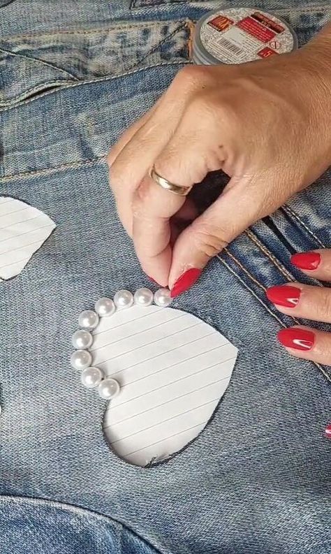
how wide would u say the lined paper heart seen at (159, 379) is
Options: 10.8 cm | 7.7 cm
7.7 cm
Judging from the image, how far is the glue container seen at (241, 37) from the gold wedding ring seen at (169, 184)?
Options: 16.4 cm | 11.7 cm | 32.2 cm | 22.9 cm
16.4 cm
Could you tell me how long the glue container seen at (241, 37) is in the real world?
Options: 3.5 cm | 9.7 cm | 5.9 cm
5.9 cm
